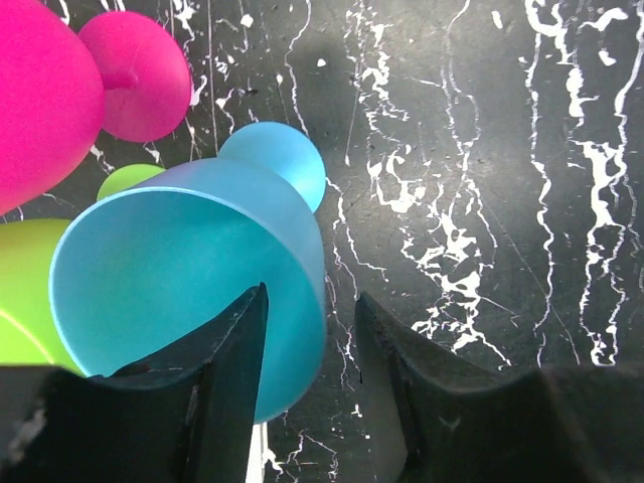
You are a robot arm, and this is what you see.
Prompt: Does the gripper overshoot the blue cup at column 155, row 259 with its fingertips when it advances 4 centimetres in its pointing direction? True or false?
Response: True

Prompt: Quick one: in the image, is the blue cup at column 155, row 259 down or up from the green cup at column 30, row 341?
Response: Up

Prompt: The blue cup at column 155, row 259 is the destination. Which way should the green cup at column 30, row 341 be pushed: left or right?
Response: Right

